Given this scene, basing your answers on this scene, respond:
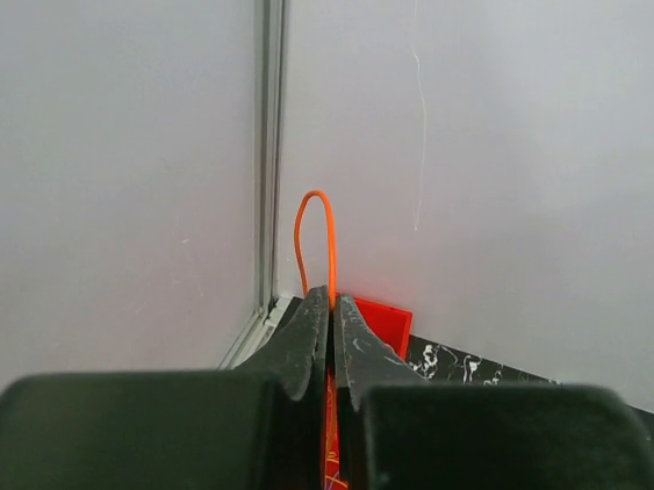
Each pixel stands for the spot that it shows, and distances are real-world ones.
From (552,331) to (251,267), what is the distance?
50.5 cm

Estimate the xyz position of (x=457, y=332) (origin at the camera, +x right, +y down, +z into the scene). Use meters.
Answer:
(0.227, 0.152, 0.780)

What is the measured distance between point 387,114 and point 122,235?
0.349 meters

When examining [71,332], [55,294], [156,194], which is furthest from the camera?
[156,194]

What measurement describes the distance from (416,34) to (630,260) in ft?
1.349

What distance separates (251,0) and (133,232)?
0.297 meters

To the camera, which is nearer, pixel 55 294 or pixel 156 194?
pixel 55 294

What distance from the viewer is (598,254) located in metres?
0.602

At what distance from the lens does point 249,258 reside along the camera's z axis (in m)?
0.765

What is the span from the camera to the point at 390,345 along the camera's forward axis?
0.317 feet

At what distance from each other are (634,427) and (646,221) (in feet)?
2.121

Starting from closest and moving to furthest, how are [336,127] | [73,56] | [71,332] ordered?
[73,56] < [71,332] < [336,127]

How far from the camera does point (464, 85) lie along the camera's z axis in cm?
52.9

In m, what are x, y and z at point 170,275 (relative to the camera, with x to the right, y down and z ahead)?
(-0.182, 0.036, 0.532)

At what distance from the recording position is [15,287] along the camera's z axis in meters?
0.330

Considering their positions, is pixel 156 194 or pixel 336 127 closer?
pixel 156 194

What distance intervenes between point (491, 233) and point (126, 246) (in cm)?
47.3

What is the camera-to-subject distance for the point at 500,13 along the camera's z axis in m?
0.473

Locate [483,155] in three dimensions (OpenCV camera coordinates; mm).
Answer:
(201, -115, 572)

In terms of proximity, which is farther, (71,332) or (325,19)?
(325,19)

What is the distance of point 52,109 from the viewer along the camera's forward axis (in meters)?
0.317

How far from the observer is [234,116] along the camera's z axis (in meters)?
0.564

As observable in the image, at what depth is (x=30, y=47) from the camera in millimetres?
290
